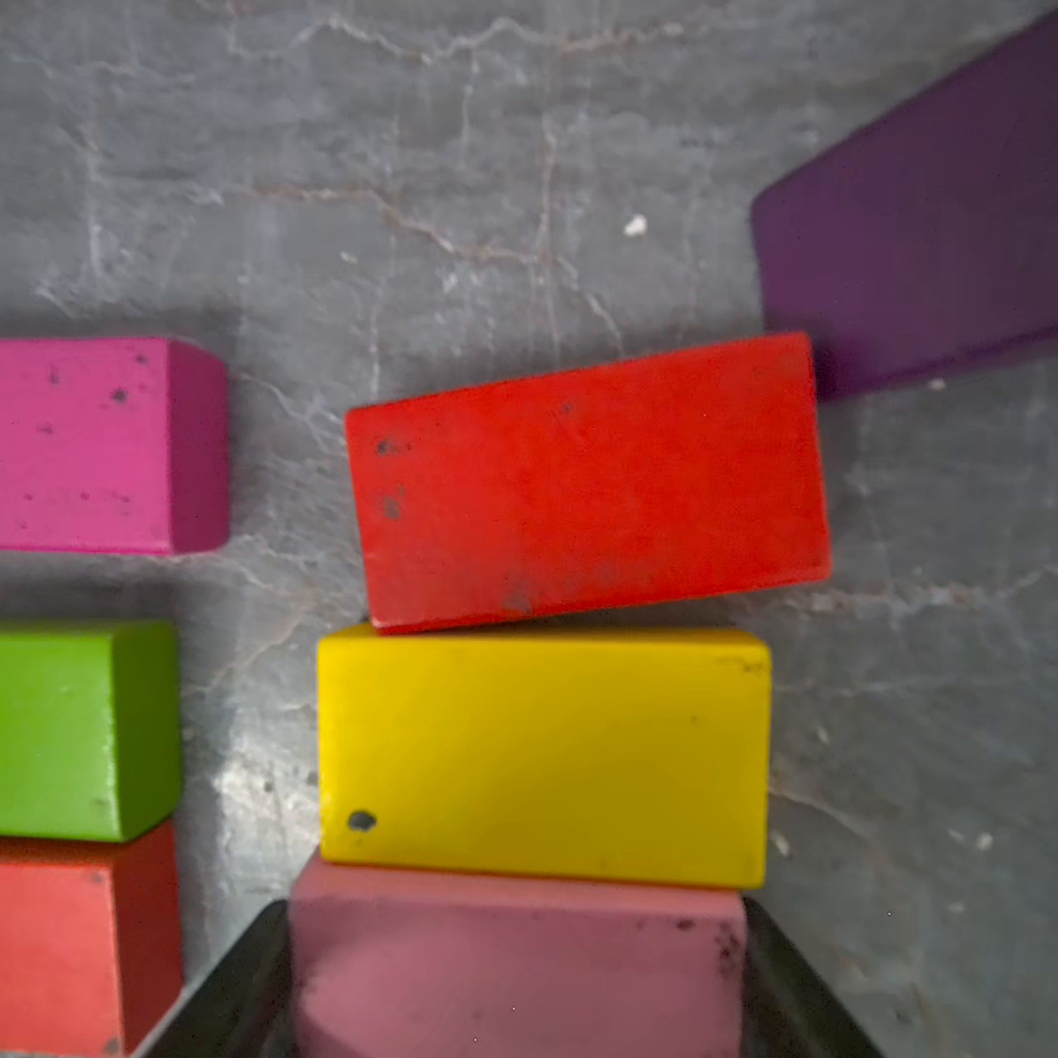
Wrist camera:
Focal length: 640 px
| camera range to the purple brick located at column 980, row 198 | 3 inches |
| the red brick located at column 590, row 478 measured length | 2 inches |
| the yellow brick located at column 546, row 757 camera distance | 3 inches |
